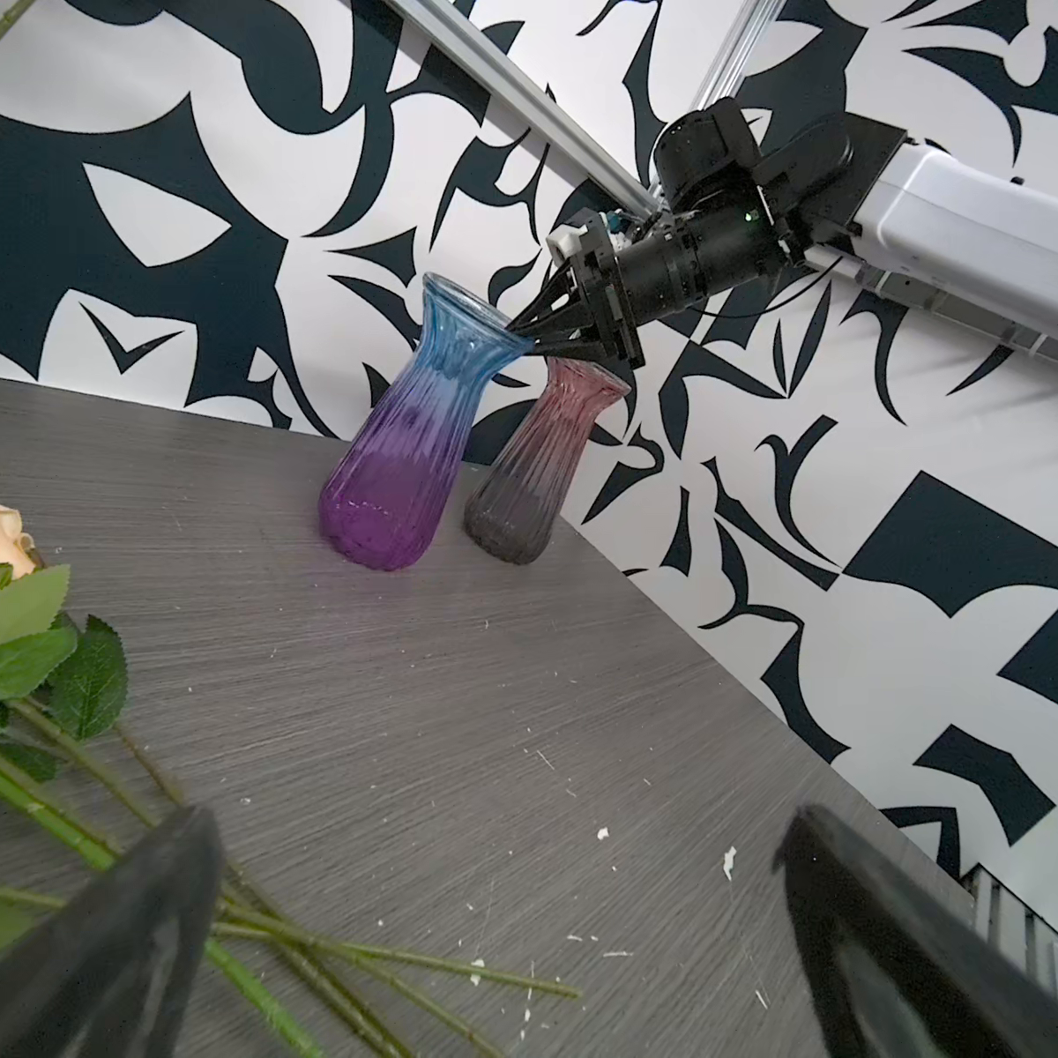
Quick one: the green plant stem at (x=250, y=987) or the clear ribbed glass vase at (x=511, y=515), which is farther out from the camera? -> The clear ribbed glass vase
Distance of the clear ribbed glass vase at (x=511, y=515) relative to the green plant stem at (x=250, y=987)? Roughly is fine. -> 46 cm
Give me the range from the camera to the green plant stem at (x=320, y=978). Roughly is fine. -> 24 cm
